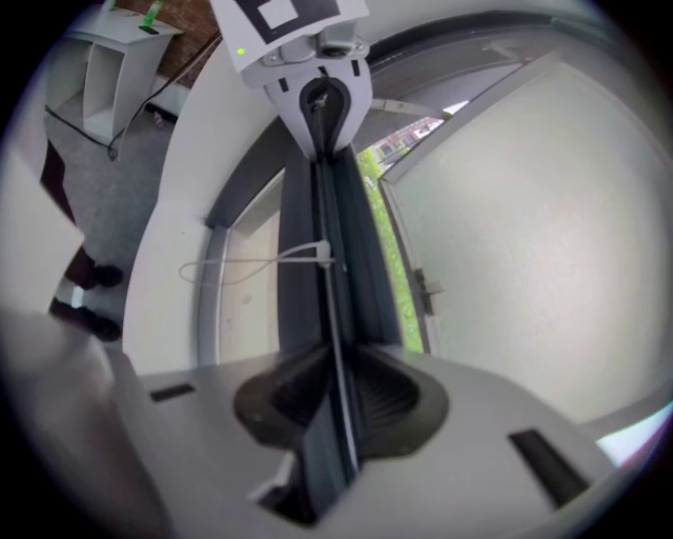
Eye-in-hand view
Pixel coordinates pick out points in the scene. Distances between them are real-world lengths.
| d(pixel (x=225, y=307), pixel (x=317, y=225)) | 72.7 cm |
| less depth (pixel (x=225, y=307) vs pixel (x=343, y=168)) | Pixel (x=343, y=168) |
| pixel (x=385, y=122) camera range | 35.4 cm |
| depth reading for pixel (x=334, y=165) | 17.1 cm |
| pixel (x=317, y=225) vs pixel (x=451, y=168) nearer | Pixel (x=317, y=225) |
